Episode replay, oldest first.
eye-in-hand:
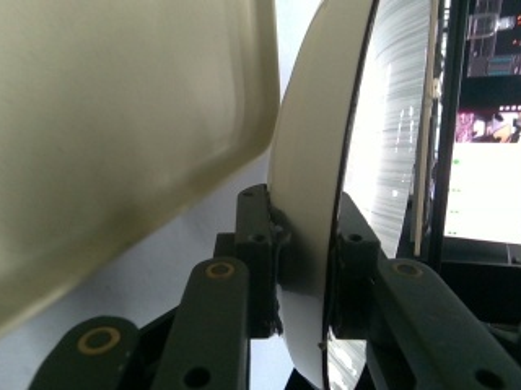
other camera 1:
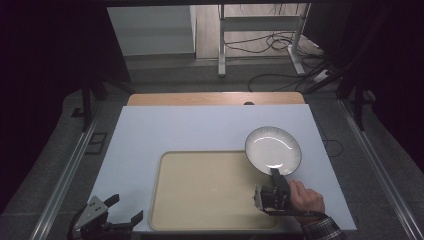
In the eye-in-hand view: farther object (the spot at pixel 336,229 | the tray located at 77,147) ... The tray located at 77,147
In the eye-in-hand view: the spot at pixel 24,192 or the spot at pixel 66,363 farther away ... The spot at pixel 24,192
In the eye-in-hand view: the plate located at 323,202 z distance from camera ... 7.7 centimeters
